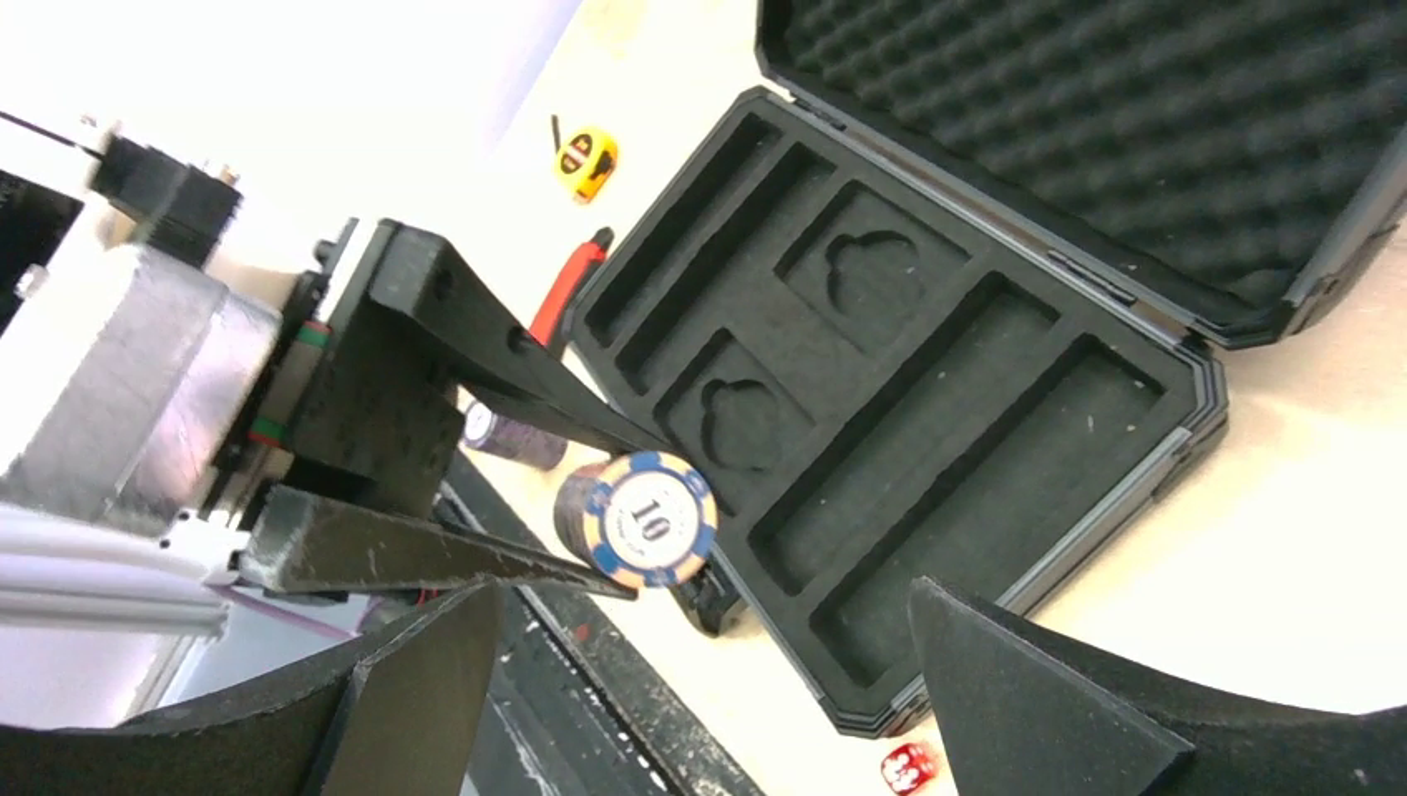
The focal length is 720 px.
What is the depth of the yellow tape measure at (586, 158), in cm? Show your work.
Real size ≈ 6.5 cm
Opposite edges: (584, 128), (589, 201)
Apparent size = √((589 − 584)² + (201 − 128)²) = 73 px
Depth = focal length × real size / apparent size = 720 × 6.5 / 73 = 64.1 cm
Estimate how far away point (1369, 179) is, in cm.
21.1
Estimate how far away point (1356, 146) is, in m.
0.223
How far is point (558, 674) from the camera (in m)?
0.474
